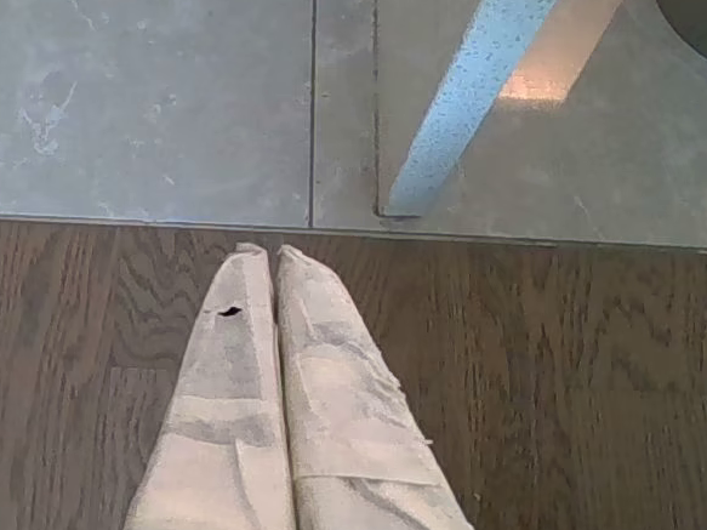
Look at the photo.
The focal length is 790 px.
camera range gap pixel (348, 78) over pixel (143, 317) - 12 centimetres
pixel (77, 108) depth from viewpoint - 76 centimetres
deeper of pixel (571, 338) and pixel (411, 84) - pixel (571, 338)
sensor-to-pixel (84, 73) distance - 77 centimetres
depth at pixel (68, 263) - 70 centimetres
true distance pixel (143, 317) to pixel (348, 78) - 32 centimetres
